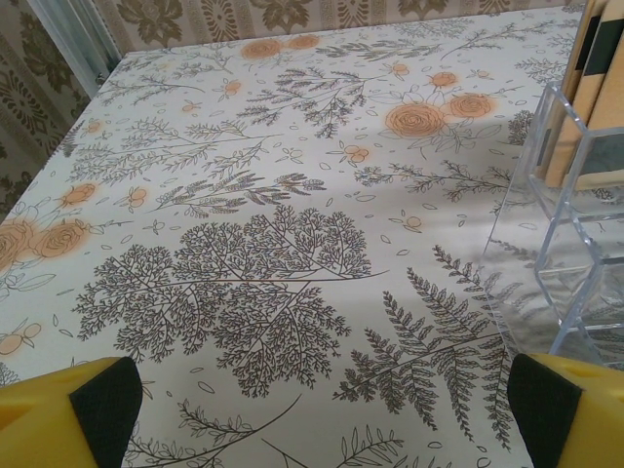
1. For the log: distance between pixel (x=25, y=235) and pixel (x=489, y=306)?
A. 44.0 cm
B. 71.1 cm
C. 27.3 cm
C
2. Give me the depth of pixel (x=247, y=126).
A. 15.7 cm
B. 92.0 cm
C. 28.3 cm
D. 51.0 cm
C
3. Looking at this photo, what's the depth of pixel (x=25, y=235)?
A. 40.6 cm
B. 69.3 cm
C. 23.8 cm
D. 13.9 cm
C
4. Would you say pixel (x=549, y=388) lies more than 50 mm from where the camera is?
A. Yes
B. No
A
